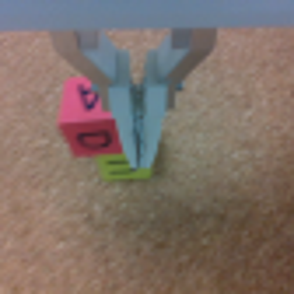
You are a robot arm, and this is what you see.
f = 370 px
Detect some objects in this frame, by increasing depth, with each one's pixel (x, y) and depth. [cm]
- pink letter block: [89, 131]; 20.9 cm
- yellow-green letter block: [113, 169]; 25.0 cm

